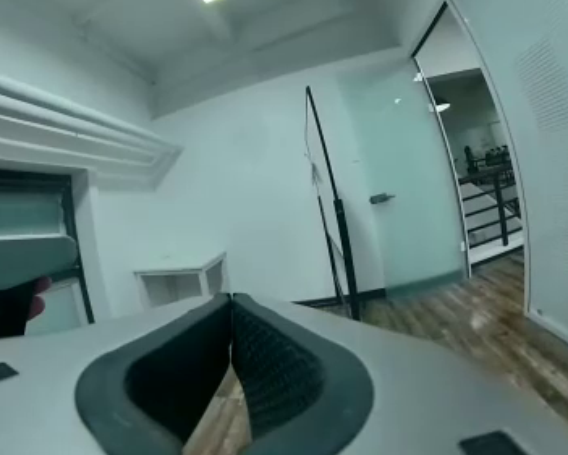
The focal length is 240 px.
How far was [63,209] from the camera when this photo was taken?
1.662 meters

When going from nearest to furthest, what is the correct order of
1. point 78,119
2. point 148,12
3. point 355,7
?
point 78,119 < point 148,12 < point 355,7

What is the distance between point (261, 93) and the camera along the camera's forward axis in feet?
7.773

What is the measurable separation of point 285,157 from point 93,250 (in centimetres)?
202.8

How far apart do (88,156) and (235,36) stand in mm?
2208

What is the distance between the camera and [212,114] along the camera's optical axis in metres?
2.462

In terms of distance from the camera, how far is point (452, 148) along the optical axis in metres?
2.206

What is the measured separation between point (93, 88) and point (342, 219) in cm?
245.1

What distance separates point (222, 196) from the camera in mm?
2572

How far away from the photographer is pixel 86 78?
1.523m

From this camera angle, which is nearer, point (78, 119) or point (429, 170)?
point (78, 119)

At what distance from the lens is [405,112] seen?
2217 millimetres

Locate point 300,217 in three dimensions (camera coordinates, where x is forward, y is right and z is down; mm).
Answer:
(2504, 164, -95)

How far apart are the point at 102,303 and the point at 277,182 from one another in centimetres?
202.3

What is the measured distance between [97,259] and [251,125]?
2.005m

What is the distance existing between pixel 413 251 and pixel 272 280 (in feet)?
4.712

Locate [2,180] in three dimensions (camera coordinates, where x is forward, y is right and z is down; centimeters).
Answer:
(105.3, -203.6, -22.5)

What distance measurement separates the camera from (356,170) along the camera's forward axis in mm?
2365

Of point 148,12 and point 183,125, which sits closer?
point 148,12

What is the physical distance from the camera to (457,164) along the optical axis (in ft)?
7.299

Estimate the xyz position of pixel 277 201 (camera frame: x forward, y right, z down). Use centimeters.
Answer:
(250.9, -6.2, -26.0)

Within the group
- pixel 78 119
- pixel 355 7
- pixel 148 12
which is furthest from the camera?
pixel 355 7
